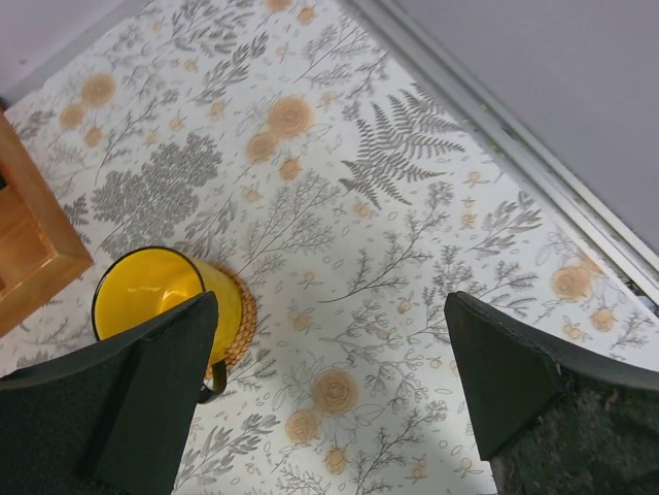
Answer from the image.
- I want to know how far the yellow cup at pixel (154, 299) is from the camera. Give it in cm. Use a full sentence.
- The yellow cup at pixel (154, 299) lies at roughly 35.3 centimeters from the camera.
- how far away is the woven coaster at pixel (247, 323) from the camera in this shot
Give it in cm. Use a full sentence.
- The woven coaster at pixel (247, 323) sits 36.1 centimeters from the camera.
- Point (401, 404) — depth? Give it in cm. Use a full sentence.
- Point (401, 404) is at a depth of 33.8 centimeters.
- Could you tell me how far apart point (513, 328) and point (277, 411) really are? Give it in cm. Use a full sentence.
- Point (277, 411) lies at a distance from point (513, 328) of about 28.9 centimeters.
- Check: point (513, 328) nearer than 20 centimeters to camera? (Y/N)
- Y.
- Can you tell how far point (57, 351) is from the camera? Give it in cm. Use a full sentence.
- The camera sees point (57, 351) at a depth of 38.4 centimeters.
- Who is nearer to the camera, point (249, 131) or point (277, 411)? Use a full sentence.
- Of point (249, 131) and point (277, 411), the one in front from the camera's view is point (277, 411).
